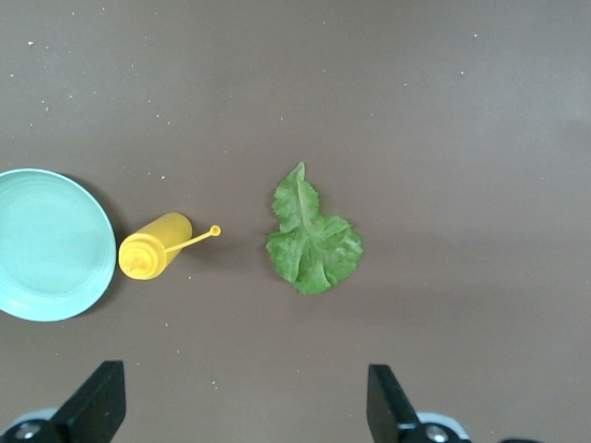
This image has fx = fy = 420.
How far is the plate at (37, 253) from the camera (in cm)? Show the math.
Real size: about 19.6 cm
Edges: (36, 170), (36, 320)
Size in the image = 320 - 170 = 150 px
Depth = focal length * real size / size in the image = 420 * 19.6 / 150 = 54.9 cm
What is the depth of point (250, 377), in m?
0.583
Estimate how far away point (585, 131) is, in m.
0.530
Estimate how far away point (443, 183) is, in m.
0.539
